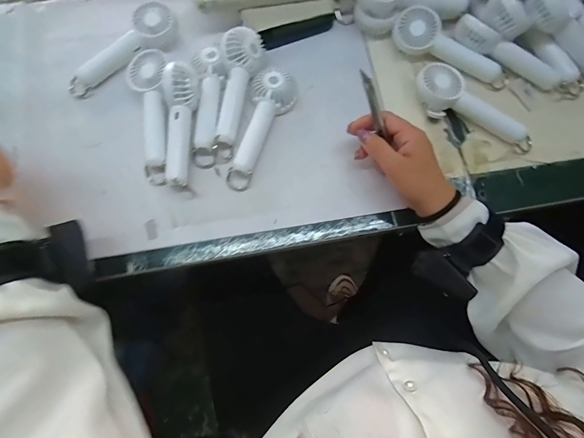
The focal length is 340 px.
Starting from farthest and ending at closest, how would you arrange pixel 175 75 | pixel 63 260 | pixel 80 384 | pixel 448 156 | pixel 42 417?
1. pixel 448 156
2. pixel 175 75
3. pixel 63 260
4. pixel 80 384
5. pixel 42 417

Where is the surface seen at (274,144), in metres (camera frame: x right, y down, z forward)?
(-0.022, -0.095, 0.435)

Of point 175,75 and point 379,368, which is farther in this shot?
point 175,75

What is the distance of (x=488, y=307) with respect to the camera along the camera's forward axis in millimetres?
368

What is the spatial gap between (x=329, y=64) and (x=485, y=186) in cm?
25.6

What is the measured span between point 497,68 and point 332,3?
23.2cm

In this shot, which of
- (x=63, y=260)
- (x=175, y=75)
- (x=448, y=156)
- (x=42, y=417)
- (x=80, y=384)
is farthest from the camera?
(x=448, y=156)

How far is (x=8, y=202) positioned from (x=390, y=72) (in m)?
0.452

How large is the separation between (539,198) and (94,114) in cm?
57.2

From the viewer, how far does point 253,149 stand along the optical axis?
1.349ft

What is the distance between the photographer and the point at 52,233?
1.077 ft

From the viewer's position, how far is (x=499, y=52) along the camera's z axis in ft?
1.439

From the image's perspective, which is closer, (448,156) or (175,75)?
(175,75)

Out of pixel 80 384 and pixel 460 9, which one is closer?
pixel 80 384

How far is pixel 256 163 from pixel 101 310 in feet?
0.768

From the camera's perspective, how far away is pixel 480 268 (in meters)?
0.366

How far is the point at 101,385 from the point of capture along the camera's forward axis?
29.0 centimetres

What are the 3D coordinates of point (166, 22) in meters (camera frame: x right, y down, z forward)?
(-0.164, -0.257, 0.444)

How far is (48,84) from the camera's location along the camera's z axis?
44.4 cm

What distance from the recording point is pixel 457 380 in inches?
10.64

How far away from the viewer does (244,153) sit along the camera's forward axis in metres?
0.404

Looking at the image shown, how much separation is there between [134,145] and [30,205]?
13.7 centimetres

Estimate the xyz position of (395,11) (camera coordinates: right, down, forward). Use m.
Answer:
(0.139, -0.281, 0.458)
